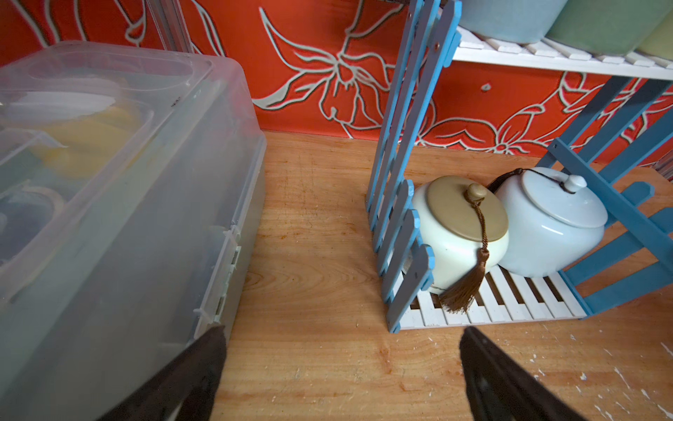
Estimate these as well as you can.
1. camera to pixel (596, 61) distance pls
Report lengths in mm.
198 mm
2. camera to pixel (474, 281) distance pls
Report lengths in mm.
266 mm
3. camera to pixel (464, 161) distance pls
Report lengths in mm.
547 mm
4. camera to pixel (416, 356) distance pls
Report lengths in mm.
286 mm
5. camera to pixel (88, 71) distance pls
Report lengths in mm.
204 mm
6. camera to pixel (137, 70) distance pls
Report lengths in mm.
225 mm
